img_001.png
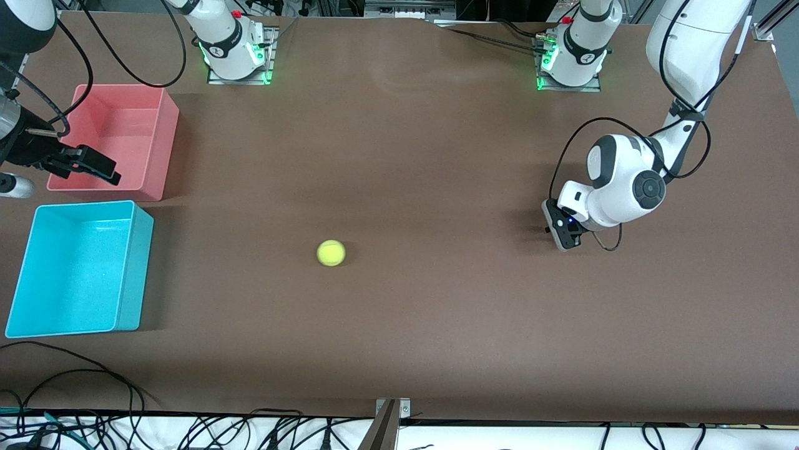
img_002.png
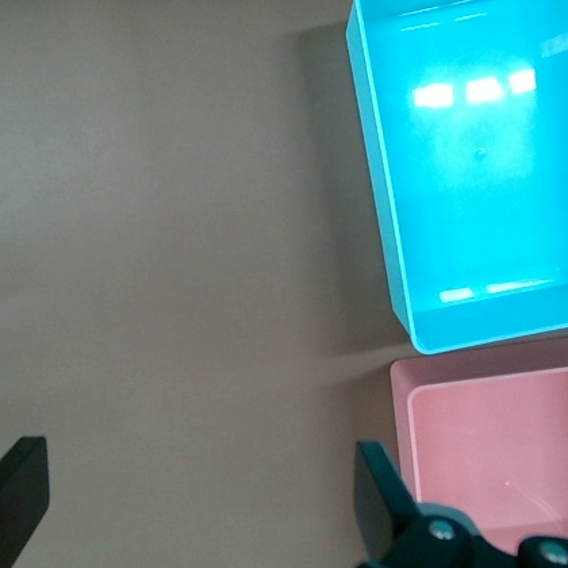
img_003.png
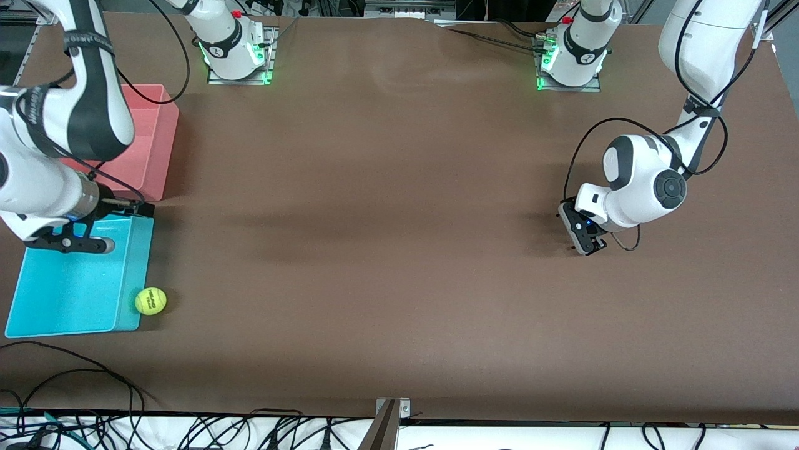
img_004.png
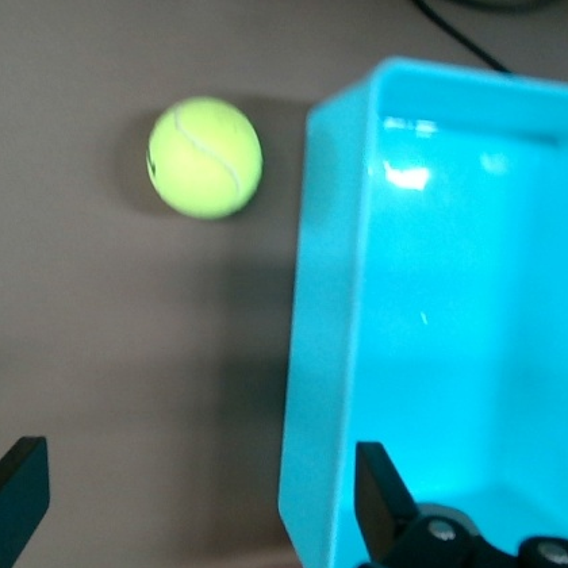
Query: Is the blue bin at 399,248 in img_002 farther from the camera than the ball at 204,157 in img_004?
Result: Yes
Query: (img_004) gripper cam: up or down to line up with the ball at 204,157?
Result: Up
